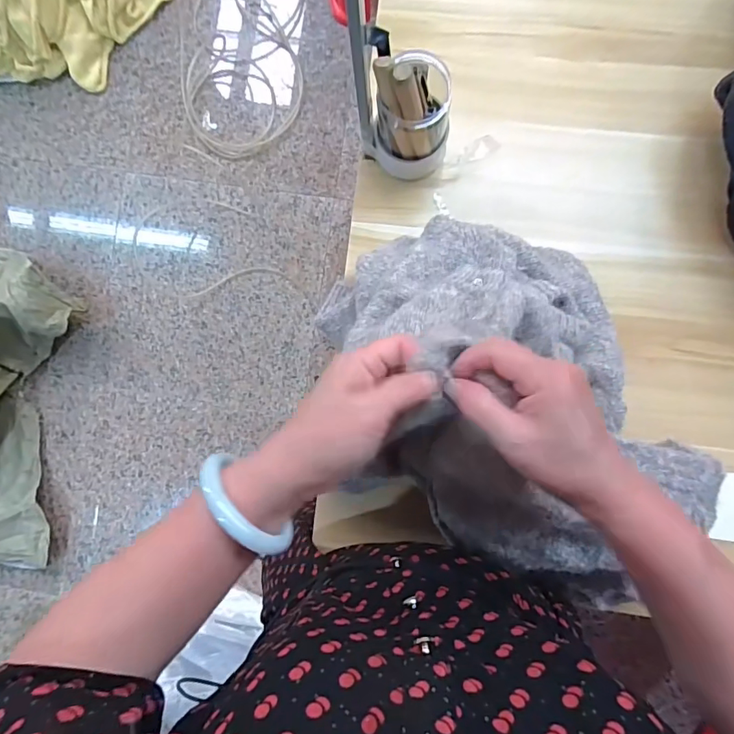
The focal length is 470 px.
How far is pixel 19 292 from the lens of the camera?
3.735 ft

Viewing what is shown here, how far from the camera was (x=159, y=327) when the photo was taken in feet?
4.305

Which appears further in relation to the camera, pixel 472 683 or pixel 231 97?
pixel 231 97

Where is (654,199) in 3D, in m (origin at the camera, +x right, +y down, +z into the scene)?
(0.331, -0.193, 0.542)

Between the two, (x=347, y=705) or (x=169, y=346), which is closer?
(x=347, y=705)

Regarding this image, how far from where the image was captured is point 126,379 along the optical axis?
131.6cm

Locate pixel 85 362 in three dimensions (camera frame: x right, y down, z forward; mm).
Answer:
(-789, -14, 1320)

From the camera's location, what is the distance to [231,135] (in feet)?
4.245

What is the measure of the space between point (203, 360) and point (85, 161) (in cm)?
65.7

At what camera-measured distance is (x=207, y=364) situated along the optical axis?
1.298 metres

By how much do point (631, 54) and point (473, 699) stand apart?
65.1 cm

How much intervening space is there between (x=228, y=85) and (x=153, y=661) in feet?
4.611

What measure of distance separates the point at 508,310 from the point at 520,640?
22.2cm

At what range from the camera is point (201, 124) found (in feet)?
4.227

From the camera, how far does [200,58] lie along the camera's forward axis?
50.11 inches

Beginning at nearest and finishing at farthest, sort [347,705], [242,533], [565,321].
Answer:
1. [347,705]
2. [242,533]
3. [565,321]

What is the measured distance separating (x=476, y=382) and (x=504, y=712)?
0.164 metres

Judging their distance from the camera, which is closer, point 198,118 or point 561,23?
point 561,23

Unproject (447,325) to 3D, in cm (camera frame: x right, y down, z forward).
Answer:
(6.4, -3.3, 37.6)

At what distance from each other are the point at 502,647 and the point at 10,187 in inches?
66.27

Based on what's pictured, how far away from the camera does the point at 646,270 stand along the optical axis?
0.542m

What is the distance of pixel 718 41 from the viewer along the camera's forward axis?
53.0cm

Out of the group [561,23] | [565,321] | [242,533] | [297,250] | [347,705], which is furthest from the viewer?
[297,250]
